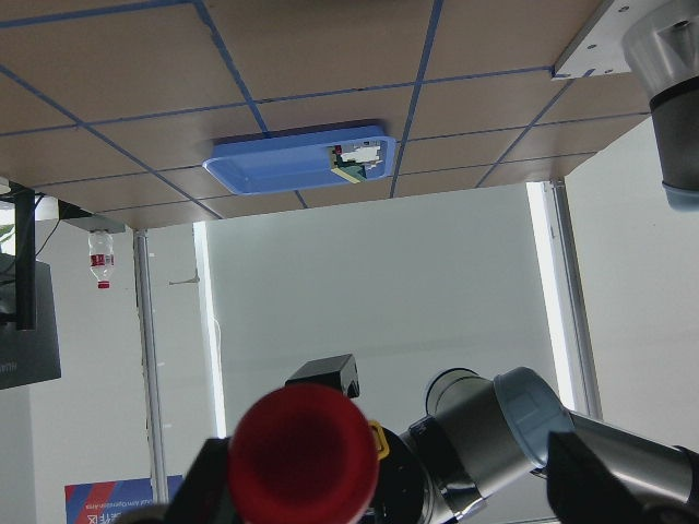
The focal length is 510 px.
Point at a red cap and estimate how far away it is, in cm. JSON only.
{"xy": [301, 453], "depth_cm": 13.0}
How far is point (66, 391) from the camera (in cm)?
257.7
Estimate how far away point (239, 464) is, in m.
0.127
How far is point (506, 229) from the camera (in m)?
2.597
